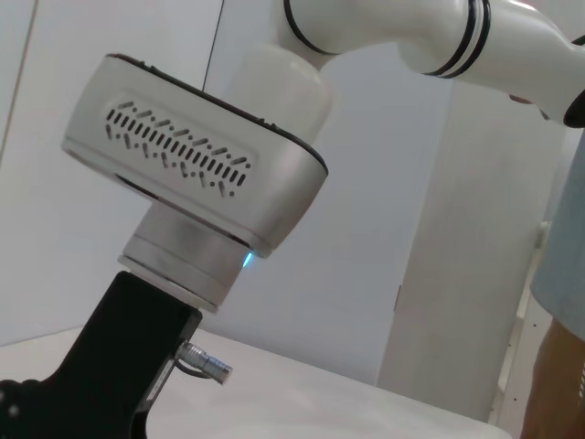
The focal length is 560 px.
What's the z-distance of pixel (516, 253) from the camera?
around 189.3 centimetres
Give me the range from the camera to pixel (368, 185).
around 92.1 centimetres
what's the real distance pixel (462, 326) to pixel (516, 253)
around 30.7 centimetres
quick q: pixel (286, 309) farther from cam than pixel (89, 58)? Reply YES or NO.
YES
